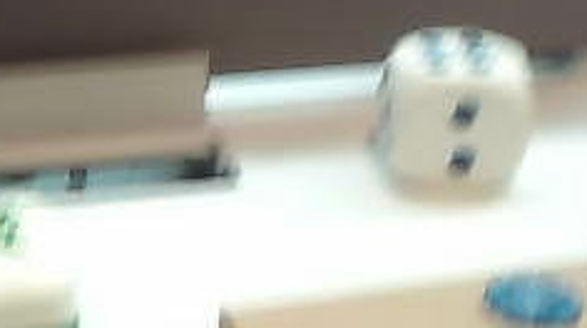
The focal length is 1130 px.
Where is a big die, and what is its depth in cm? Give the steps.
Position in the image: (453, 125)
Edge pixels: (453, 28), (453, 190)
Size in pixels = 190 - 28 = 162 px
True size: about 10.7 cm
Distance = focal length * true size / size in pixels = 1130 * 10.7 / 162 = 74.6 cm
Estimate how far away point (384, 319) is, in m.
0.453
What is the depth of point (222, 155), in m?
0.758
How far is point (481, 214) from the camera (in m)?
0.679
